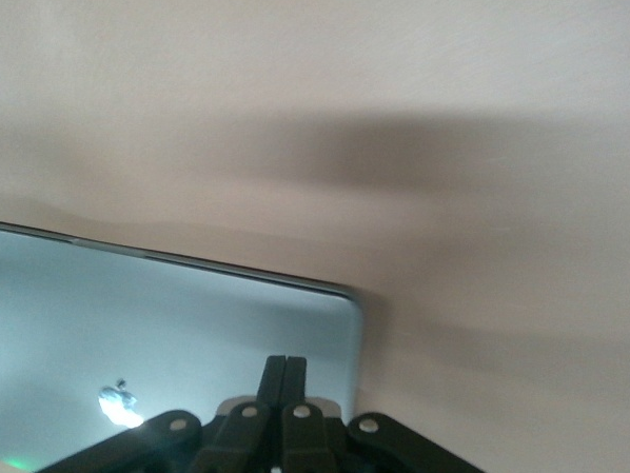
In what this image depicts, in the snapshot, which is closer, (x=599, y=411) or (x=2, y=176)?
(x=599, y=411)

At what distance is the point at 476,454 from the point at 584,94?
0.183m

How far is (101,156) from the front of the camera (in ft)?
0.753

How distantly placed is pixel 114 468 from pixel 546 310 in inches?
7.02

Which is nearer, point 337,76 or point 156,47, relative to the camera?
point 337,76

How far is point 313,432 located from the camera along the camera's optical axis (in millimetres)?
108

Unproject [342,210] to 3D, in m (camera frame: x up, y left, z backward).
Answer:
(0.013, -0.014, -0.198)

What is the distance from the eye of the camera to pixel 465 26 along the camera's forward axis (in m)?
0.161

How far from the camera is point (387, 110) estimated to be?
0.179 meters

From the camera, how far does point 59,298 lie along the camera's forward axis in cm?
26.2

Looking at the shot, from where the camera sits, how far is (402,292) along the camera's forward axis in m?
0.202

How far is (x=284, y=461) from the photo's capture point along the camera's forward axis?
0.090 meters

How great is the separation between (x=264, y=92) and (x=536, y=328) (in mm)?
169

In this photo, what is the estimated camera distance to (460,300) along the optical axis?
19.5 cm

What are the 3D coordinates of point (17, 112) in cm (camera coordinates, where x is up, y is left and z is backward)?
(7.3, 17.6, -23.8)

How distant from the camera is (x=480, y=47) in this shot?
16.2 centimetres

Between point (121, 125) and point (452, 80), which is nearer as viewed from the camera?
point (452, 80)

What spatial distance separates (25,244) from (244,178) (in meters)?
0.161

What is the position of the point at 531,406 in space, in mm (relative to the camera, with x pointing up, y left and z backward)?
(-84, -107, -200)

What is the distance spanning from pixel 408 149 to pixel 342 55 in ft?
0.165

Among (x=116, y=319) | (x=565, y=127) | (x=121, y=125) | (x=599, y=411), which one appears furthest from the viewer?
(x=116, y=319)

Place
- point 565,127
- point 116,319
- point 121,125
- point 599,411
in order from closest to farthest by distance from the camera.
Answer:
point 565,127, point 599,411, point 121,125, point 116,319

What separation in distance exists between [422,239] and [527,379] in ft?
0.283
